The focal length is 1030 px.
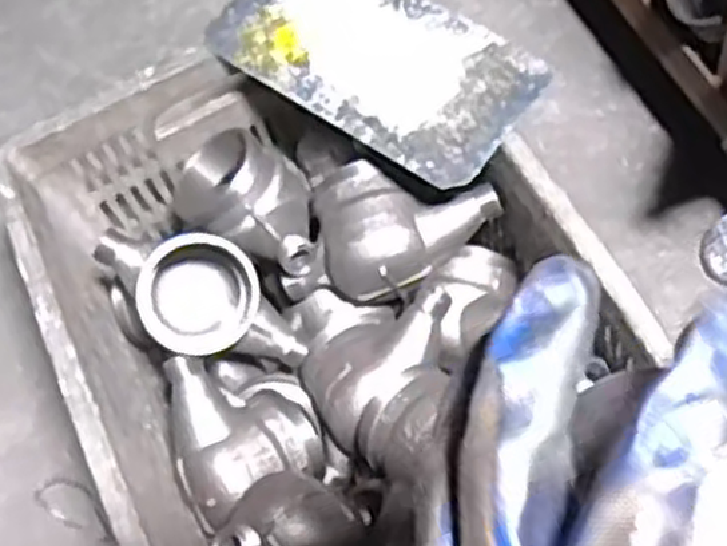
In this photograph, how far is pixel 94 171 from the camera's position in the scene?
0.785 meters

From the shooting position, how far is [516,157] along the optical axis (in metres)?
0.657

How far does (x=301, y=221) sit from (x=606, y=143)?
36.2 centimetres

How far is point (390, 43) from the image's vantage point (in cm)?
71.5

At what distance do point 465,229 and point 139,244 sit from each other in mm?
226

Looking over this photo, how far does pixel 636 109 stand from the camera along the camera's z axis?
0.972 metres

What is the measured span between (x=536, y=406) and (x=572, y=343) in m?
0.019

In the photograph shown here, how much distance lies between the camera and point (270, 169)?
75.1cm

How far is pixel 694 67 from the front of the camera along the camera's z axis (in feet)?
2.711

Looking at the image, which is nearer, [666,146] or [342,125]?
[342,125]

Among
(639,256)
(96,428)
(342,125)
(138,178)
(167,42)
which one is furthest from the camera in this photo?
(167,42)

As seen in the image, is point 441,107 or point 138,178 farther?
point 138,178

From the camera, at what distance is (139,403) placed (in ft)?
2.457

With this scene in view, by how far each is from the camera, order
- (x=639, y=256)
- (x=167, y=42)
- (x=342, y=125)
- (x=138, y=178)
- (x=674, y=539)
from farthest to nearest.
(x=167, y=42)
(x=639, y=256)
(x=138, y=178)
(x=342, y=125)
(x=674, y=539)

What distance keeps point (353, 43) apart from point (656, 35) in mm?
302

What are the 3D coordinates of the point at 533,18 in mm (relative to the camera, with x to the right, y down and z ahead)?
(176, -263, 1043)

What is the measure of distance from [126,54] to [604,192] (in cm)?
53.0

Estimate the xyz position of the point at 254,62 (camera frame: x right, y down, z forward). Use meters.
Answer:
(-0.077, -0.149, 0.725)

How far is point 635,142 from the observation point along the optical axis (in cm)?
95.9

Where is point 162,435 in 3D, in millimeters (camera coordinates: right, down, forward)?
(-144, 116, 755)

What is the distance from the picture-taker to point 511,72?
683mm

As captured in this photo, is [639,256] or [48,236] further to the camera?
[639,256]

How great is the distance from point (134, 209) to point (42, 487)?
256 millimetres
